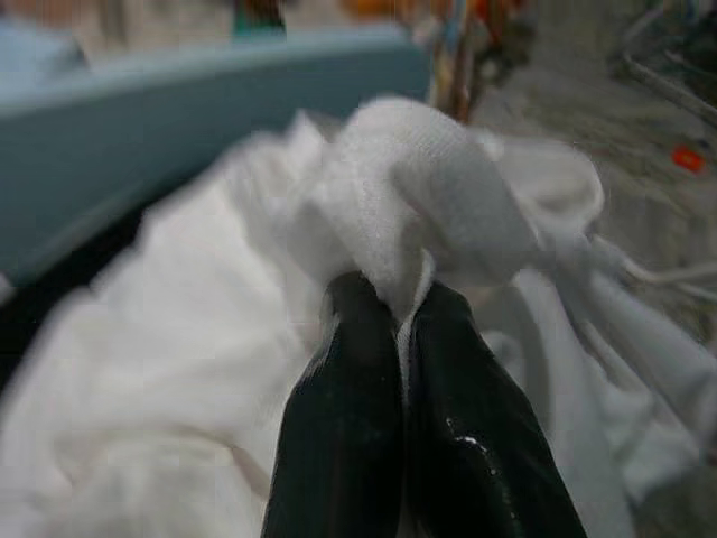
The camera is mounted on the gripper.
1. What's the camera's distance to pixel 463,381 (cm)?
Approximately 6.4 centimetres.
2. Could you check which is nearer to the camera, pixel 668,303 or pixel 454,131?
Pixel 454,131.
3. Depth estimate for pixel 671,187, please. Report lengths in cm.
Approximately 105.7 centimetres.
